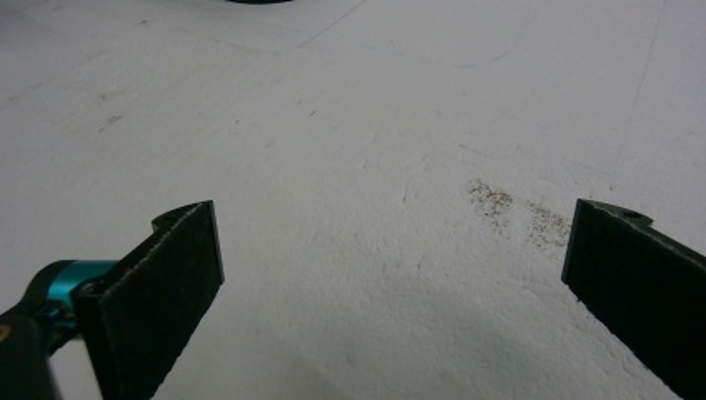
Operator: How far is pixel [593, 30] located from pixel [425, 290]? In centimeters, please. Just the number.
Robot: 21.4
Operator: Could you check which is nearer to the camera, pixel [425, 290] or pixel [593, 30]?
Robot: pixel [425, 290]
Operator: Distance from pixel [237, 150] to pixel [62, 357]? In centimeters, please. Just the number.
Robot: 11.2
Operator: Pixel [390, 269] is it farther from camera than pixel [333, 150]?
Robot: nope
Operator: Estimate the distance from the camera to pixel [465, 245]. In centimeters, please. Just the number.
Robot: 14.2
